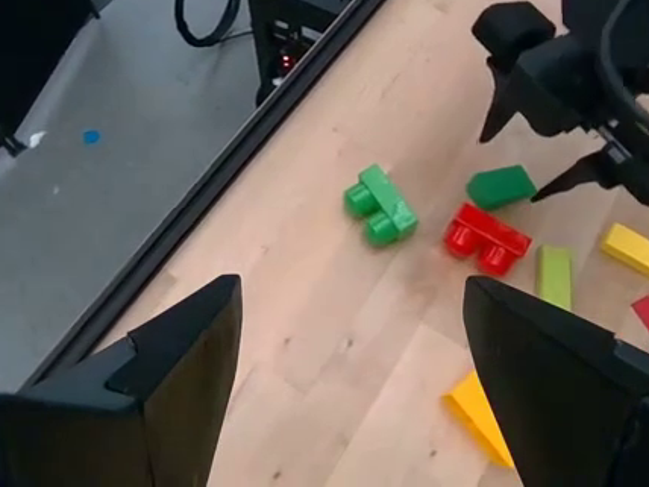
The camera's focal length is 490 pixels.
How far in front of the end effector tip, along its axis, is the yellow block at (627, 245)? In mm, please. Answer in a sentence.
The fingertips would come level with the yellow block at (627, 245) after a forward move of 292 millimetres.
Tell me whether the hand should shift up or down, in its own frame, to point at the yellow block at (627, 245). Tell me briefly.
The gripper should go down.
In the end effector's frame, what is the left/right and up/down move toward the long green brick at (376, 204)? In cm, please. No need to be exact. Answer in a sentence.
Move the gripper 4 centimetres to the right and 8 centimetres down.
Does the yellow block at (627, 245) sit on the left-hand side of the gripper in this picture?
Nope
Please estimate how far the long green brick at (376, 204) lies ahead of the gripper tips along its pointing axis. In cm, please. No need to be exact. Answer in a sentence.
Measured along the approach axis, the fingertips are short of the long green brick at (376, 204) by 31 centimetres.
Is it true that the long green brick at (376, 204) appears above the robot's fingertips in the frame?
Yep.
